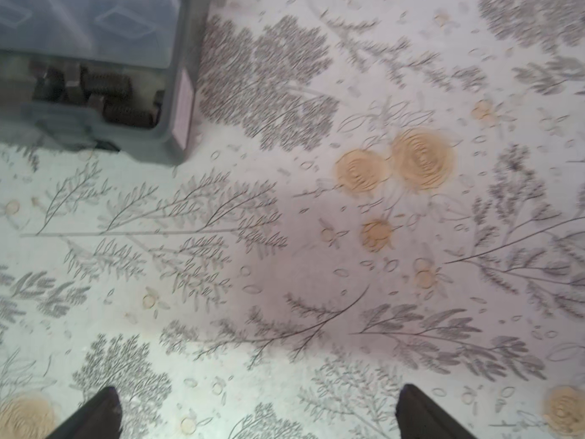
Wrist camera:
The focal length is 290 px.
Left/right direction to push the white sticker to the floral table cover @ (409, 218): right.
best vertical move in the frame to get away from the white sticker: down
